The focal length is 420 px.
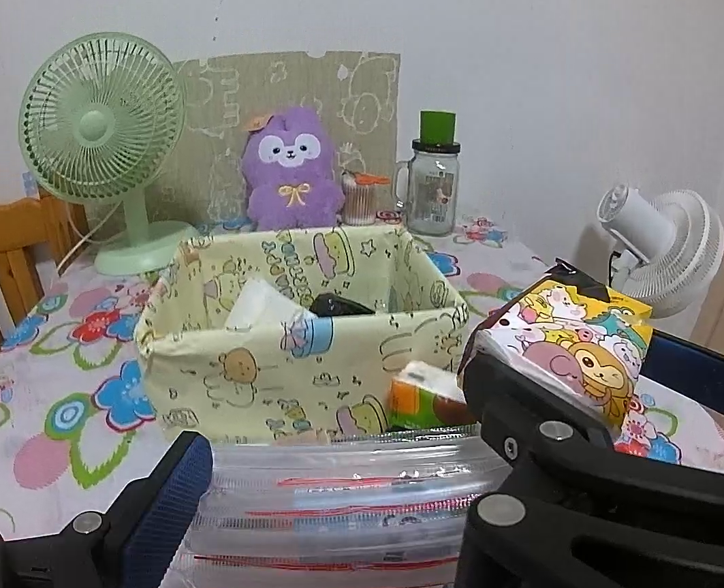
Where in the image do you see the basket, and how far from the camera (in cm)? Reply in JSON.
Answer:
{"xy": [250, 371], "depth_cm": 22.3}

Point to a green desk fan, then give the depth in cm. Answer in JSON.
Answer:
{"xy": [101, 133], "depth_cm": 38.6}

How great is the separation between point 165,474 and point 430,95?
725 millimetres

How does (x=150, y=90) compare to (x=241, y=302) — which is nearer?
(x=241, y=302)

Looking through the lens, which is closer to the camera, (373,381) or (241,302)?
(373,381)

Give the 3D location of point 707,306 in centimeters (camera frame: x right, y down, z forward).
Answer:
(109.8, 1.6, 100.1)

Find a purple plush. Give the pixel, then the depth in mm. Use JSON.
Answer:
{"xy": [291, 174], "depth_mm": 573}

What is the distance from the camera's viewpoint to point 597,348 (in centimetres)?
11.3

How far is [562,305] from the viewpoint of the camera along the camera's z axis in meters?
0.134

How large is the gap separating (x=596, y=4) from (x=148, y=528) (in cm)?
101.1

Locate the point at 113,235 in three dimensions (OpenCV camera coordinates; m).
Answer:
(-0.443, -0.111, 0.652)

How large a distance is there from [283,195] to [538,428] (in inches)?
21.20

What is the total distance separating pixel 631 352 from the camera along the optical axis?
11.5cm

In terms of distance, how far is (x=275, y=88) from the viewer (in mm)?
617

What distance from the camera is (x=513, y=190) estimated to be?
78.2cm

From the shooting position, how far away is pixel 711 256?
0.580 meters

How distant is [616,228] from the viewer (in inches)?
27.49

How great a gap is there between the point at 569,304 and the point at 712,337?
1.354m

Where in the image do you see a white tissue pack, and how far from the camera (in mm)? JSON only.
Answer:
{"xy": [257, 306], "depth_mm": 325}

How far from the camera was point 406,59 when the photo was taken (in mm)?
634

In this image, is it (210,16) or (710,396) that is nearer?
(710,396)
